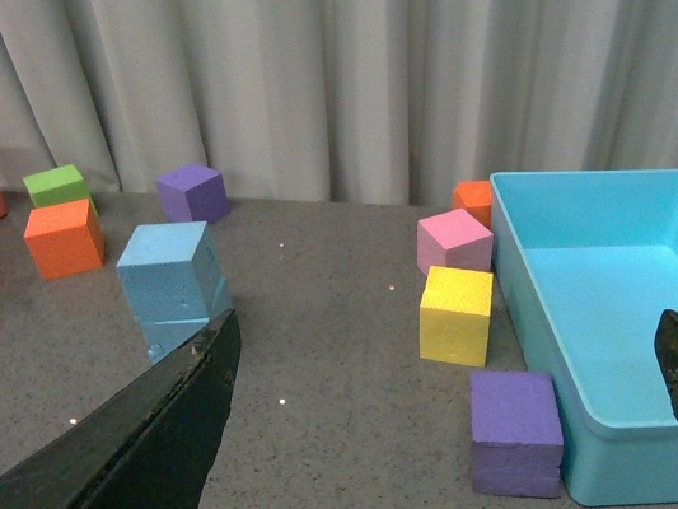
hand lateral shift for the yellow cube at (456, 302) ... 4 cm to the right
the blue block at (168, 267) camera depth ... 39 cm
the purple cube at (515, 416) left or right of hand ... Right
gripper lateral delta to the blue block at (168, 267) ... 18 cm to the left
TCP approach distance the purple cube at (515, 416) ... 15 cm
axial distance tip to the yellow cube at (456, 302) ... 26 cm
